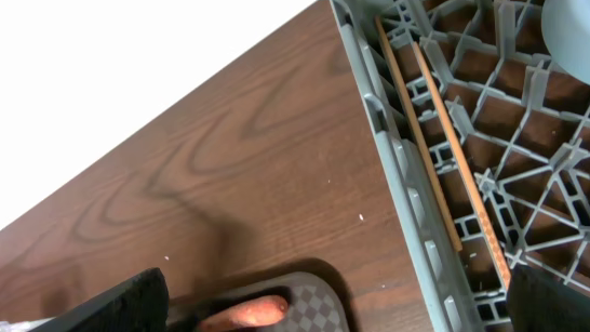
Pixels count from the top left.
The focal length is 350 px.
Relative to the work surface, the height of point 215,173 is 0.0cm.
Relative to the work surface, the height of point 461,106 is 2.4cm.
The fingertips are 24.8cm off the work surface.
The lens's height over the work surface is 33.6cm.
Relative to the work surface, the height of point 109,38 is 13.8cm.
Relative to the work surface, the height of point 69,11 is 18.1cm.
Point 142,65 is 8.7cm above the work surface.
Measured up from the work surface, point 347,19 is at 9.4cm.
